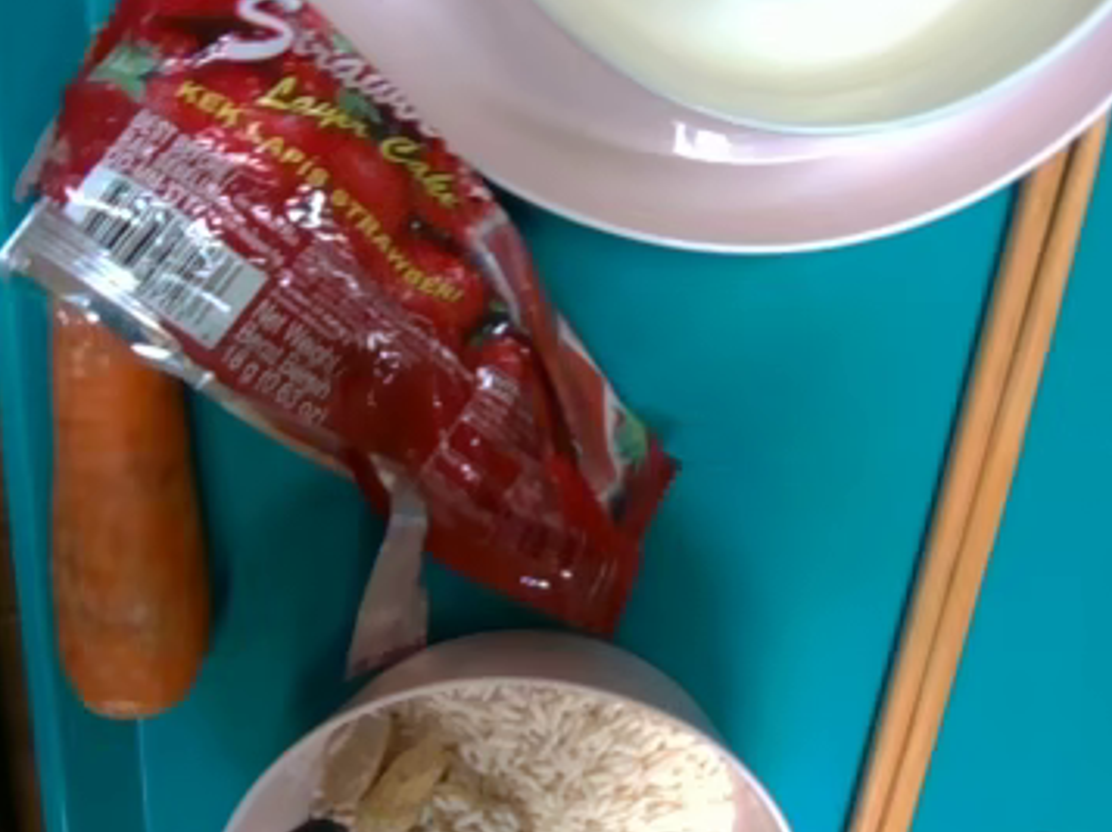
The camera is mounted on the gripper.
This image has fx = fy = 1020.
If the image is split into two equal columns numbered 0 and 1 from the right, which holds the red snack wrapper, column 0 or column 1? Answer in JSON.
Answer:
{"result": "column 1"}
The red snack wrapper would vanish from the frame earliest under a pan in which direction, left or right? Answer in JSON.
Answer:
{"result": "right"}
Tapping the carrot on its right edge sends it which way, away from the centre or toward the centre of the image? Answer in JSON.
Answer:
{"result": "away from the centre"}
